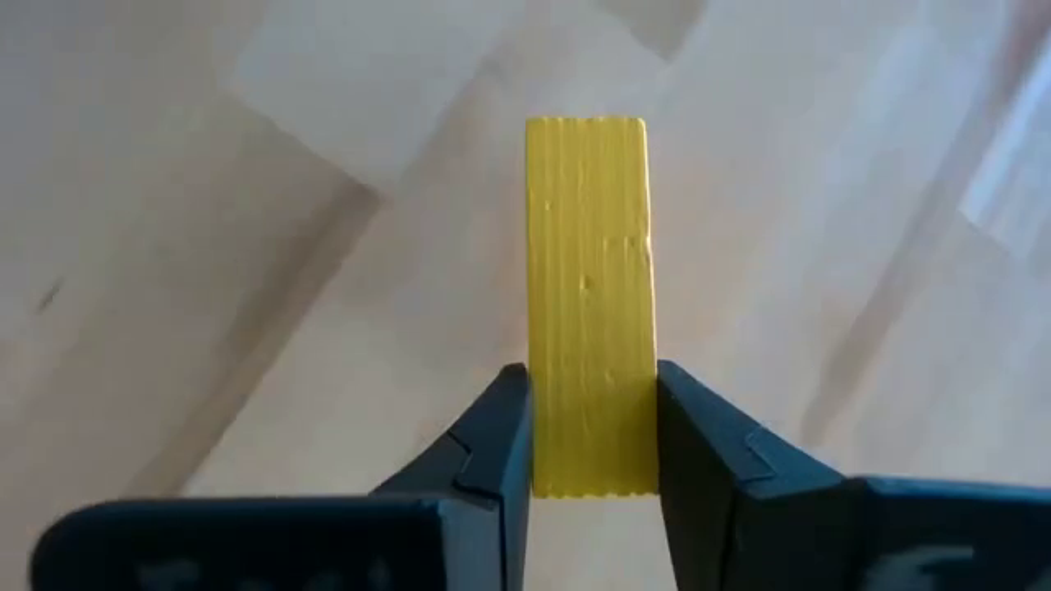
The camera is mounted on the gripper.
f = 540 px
How far off is the yellow block from whoever took this picture in cm? About 9.1 cm from the camera.
The yellow block — how long is it in cm? Around 6.4 cm, longest side.
Tell me how wide the yellow block is. Give it in cm. 2.1 cm wide.
